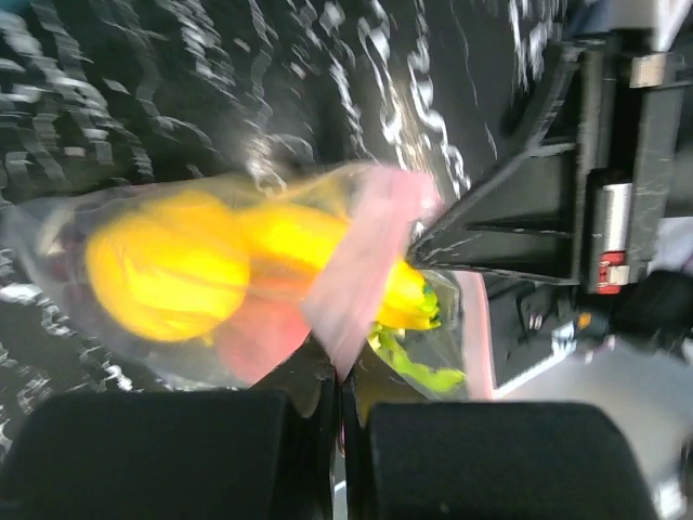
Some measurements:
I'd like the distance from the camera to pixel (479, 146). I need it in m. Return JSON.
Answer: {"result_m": 0.44}
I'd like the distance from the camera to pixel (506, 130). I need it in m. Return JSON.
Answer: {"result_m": 0.44}
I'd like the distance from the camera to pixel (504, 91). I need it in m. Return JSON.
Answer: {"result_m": 0.43}
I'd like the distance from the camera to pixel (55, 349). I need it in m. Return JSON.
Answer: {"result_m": 0.35}
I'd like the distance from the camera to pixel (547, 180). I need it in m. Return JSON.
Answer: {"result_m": 0.18}
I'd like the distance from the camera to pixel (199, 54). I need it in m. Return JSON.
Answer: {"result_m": 0.33}
